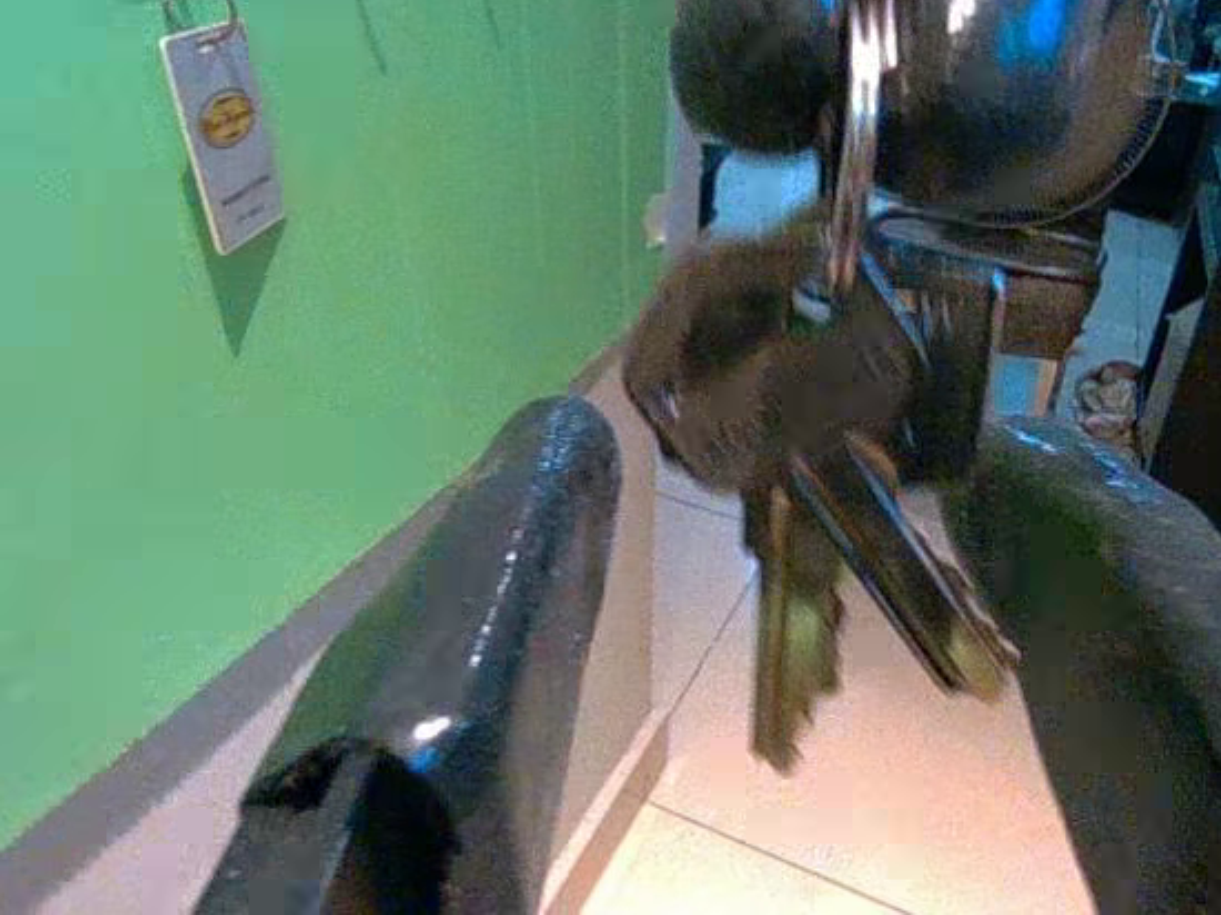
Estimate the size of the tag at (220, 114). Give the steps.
Actual size ≈ 7.5 cm
Edge pixels: (199, 30), (252, 239)
Apparent size = √((252 − 199)² + (239 − 30)²) = 216 px
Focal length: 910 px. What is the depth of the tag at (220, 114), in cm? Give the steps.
Depth = focal length × actual size ÷ apparent size = 910 × 7.5 ÷ 216 = 31.6 cm
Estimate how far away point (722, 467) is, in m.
0.090
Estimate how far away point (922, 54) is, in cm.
6.6
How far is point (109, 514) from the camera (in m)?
0.323
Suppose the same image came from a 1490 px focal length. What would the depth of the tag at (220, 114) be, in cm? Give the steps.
Depth = focal length × actual size ÷ apparent size = 1490 × 7.5 ÷ 216 = 51.7 cm
